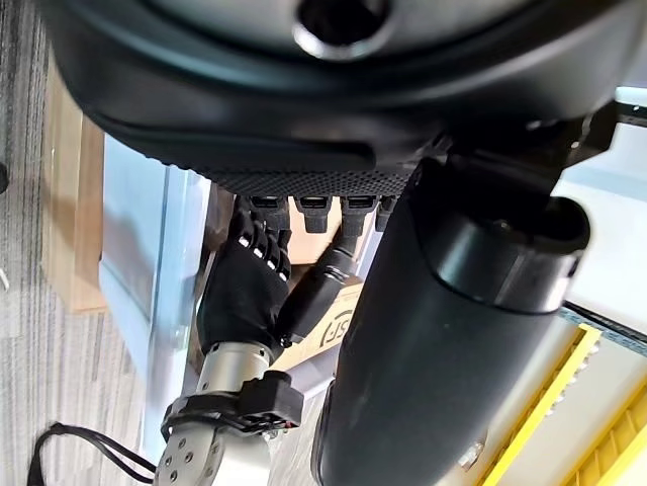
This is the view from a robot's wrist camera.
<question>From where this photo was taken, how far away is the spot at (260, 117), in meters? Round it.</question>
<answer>0.05 m.</answer>
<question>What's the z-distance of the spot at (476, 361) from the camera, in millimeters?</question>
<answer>61 mm.</answer>
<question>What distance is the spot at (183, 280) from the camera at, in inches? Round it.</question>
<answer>9 in.</answer>
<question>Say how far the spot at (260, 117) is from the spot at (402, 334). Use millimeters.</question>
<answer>48 mm.</answer>
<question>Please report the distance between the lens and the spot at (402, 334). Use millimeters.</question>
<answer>63 mm.</answer>
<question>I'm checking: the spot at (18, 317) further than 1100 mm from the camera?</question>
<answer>No.</answer>
